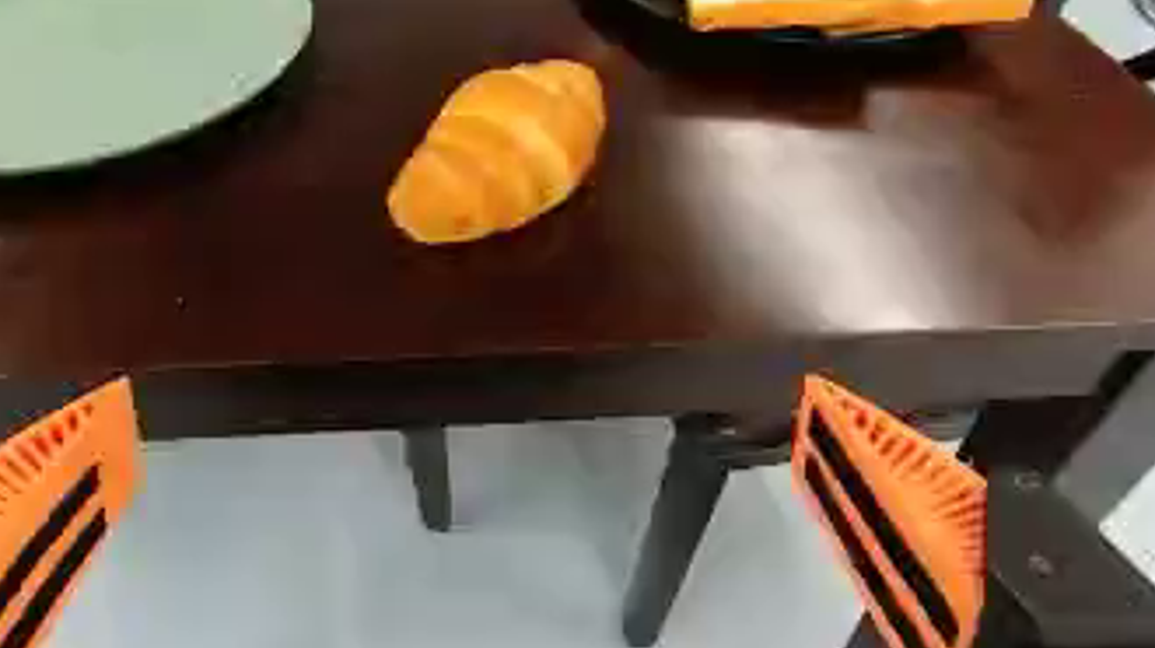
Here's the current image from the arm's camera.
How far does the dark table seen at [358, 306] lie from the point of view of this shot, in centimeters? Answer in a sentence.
From the lens, the dark table seen at [358, 306] is about 32.5 centimeters away.
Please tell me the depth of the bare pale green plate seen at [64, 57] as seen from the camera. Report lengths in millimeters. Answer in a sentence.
The distance from the camera to the bare pale green plate seen at [64, 57] is 459 millimeters.
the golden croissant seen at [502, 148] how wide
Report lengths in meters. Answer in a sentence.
From the image, the width of the golden croissant seen at [502, 148] is estimated at 0.069 meters.
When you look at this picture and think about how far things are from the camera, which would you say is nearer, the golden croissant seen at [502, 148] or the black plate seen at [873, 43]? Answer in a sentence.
Looking at the golden croissant seen at [502, 148] and the black plate seen at [873, 43], the camera sits closer to the golden croissant.
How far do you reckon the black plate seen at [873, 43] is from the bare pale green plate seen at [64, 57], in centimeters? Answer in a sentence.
A straight line from the black plate seen at [873, 43] to the bare pale green plate seen at [64, 57] would be 44.1 centimeters long.
